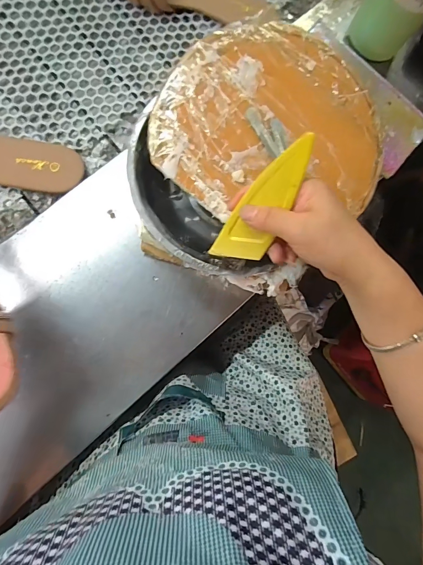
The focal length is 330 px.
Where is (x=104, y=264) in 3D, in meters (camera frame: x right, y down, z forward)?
(-0.128, -0.022, 0.402)

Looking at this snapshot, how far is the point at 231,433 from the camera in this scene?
0.380m

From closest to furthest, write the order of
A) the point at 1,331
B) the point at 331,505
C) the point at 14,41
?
the point at 331,505, the point at 1,331, the point at 14,41

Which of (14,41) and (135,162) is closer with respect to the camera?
(135,162)

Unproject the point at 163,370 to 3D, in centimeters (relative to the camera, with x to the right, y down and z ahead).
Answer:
(-5.8, 10.6, 40.7)

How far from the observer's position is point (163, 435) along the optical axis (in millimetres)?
376

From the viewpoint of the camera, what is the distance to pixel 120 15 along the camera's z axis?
470 millimetres

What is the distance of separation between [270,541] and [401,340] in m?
0.184

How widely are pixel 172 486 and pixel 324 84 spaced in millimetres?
424

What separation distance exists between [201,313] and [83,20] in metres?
0.436

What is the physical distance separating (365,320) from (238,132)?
9.13 inches

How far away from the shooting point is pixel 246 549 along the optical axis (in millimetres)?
198

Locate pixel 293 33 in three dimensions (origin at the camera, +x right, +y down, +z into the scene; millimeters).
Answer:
(91, -276, 372)

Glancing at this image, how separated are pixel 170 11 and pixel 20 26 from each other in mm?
206

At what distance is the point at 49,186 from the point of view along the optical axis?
1.390 feet

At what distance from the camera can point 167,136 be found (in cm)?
34.7

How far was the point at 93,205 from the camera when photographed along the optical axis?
1.352ft

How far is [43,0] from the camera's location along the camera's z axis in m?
0.461

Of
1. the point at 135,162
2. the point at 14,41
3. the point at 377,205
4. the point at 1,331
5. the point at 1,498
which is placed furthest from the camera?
the point at 377,205

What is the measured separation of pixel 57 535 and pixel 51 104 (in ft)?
1.557

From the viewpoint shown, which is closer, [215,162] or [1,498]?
[215,162]

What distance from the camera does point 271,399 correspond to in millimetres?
455

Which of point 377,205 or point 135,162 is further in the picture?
point 377,205
